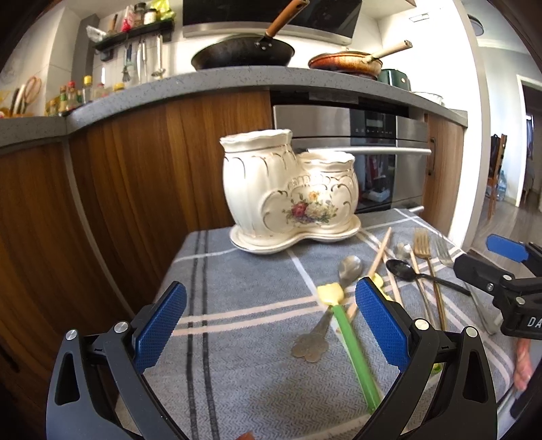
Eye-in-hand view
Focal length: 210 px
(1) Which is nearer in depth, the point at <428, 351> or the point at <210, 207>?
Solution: The point at <428, 351>
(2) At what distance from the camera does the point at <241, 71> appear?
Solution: ~31.7cm
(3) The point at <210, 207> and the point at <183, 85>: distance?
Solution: ~26.4cm
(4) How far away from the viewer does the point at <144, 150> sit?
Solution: ~34.4cm
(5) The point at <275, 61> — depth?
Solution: ~51.2cm
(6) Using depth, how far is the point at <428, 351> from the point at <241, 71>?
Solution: ~44.4cm
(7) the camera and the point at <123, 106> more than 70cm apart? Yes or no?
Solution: No
